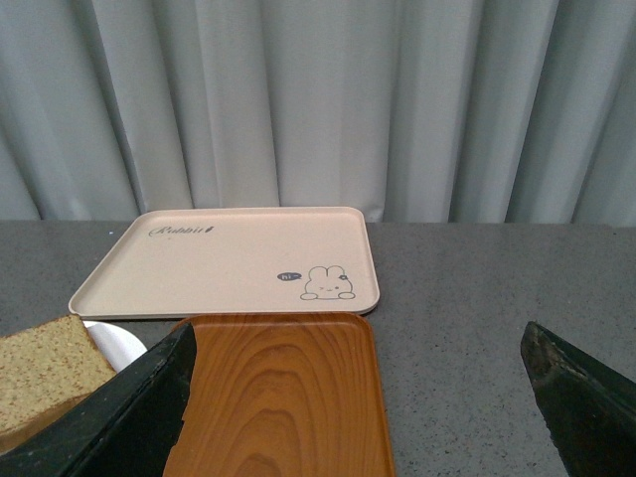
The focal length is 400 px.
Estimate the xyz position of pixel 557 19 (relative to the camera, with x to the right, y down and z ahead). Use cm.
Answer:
(32.8, -30.7, 53.7)

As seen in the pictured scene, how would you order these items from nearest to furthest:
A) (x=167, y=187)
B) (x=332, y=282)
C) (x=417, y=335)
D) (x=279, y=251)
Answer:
(x=417, y=335) < (x=332, y=282) < (x=279, y=251) < (x=167, y=187)

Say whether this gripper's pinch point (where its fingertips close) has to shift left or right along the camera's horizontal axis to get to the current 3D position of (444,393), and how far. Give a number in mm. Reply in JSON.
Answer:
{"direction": "right", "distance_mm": 111}

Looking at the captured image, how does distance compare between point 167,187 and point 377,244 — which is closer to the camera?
point 377,244

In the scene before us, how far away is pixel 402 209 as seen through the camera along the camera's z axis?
0.687m

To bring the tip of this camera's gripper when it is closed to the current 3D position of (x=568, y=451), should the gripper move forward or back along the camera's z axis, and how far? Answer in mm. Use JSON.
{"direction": "back", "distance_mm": 17}

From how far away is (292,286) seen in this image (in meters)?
0.512

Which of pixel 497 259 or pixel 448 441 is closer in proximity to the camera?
pixel 448 441

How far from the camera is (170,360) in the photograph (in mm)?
83

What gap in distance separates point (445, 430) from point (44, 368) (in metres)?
0.343

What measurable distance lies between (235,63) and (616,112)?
562mm

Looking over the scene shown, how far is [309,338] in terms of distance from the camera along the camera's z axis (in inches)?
16.93

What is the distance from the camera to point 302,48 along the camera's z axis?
54.2 cm

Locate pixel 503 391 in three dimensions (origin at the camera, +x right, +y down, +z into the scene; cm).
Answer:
(17.4, 14.0, 37.1)

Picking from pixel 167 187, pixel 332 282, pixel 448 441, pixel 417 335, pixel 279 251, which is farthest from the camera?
pixel 167 187

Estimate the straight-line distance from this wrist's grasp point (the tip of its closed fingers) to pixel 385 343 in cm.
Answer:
34.3

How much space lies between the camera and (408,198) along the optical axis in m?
0.675

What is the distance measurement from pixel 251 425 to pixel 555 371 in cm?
30.8

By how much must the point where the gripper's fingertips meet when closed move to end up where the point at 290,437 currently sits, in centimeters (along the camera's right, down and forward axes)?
(-3.2, 14.2, 23.1)

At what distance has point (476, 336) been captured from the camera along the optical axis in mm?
432

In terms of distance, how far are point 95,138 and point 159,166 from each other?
0.335 feet

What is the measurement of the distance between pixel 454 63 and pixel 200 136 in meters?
0.391

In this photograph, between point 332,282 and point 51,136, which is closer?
point 332,282

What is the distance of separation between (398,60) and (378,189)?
19.7 centimetres

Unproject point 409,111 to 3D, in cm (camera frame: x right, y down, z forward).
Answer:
(13.8, -19.9, 59.9)

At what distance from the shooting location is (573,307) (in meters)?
0.471

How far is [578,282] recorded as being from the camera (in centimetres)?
51.2
